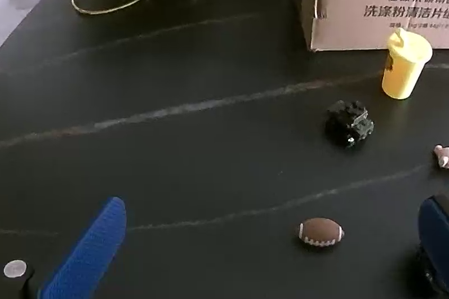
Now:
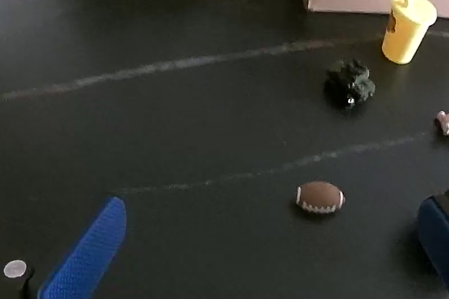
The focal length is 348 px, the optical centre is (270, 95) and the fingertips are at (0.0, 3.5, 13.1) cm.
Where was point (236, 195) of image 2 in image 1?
[242, 231]
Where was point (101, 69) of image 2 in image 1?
[117, 113]
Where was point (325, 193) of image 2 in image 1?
[326, 228]
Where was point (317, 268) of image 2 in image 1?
[318, 296]
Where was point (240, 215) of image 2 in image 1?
[246, 249]
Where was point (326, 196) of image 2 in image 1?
[326, 231]
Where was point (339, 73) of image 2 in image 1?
[339, 114]
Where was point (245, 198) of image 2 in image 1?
[251, 233]
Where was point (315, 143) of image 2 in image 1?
[316, 181]
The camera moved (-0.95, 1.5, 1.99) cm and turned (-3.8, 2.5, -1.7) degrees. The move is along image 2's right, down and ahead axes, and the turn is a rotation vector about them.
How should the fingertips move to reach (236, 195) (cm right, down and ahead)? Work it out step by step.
Match in image 1: (242, 231)
Lens distortion: too large to triangulate
Estimated depth ≈ 21.8 cm
Right of the camera ≈ -2.2 cm
Down from the camera ≈ 6.4 cm
From the fingertips = (right, down, depth) - fingertips = (-2.2, 6.4, 21.8) - (0.0, 3.5, 13.1) = (-2.2, 2.9, 8.7) cm
Would closing now pinch that exact spot? no
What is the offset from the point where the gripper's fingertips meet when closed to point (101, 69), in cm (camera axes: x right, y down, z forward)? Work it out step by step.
Match in image 1: (117, 113)
Lens distortion: too large to triangulate
Estimated depth ≈ 28.2 cm
Right of the camera ≈ -15.0 cm
Down from the camera ≈ -2.3 cm
From the fingertips = (right, down, depth) - fingertips = (-15.0, -2.3, 28.2) - (0.0, 3.5, 13.1) = (-15.0, -5.8, 15.1) cm
Would closing now pinch that exact spot? no
